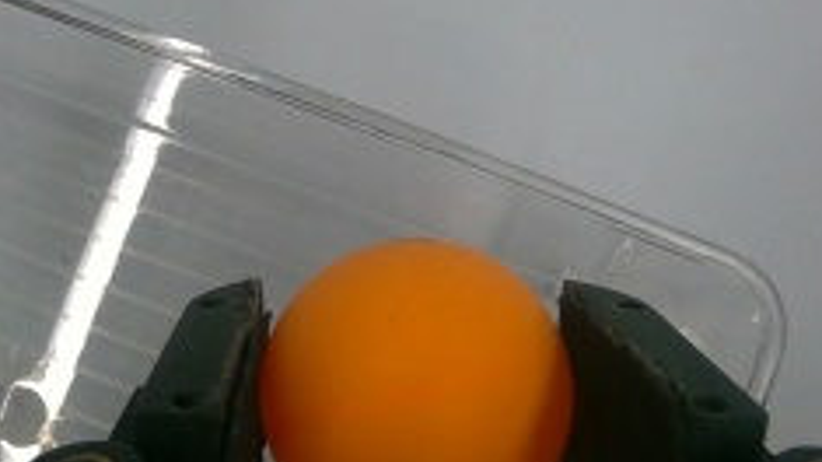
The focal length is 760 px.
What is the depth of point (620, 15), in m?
0.184
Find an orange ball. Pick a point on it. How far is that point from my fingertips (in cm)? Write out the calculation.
Where the fingertips would meet: at (411, 344), depth ≈ 11.4 cm
Orange ball: at (414, 379), depth ≈ 7.4 cm
Forward = object depth - fingertip depth = 7.4 - 11.4 = -4.0 cm
Right of the fingertips ≈ -0.3 cm
Down from the fingertips ≈ 0.1 cm
Total distance = sqrt(forward^2 + right^2 + down^2) = sqrt((-4.0)^2 + (-0.3)^2 + 0.1^2) = 4.0 cm
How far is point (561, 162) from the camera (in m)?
0.185
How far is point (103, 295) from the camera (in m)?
0.189
